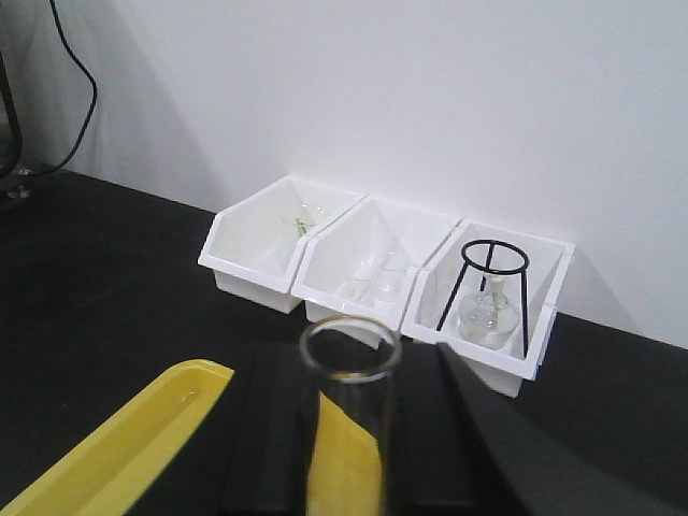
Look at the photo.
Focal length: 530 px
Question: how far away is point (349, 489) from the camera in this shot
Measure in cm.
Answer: Around 10.0 cm.

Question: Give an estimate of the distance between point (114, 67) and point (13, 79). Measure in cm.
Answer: 20.1 cm or so.

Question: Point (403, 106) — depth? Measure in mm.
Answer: About 766 mm from the camera.

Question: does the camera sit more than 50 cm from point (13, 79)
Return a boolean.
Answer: True

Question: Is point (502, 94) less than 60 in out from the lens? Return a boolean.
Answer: True

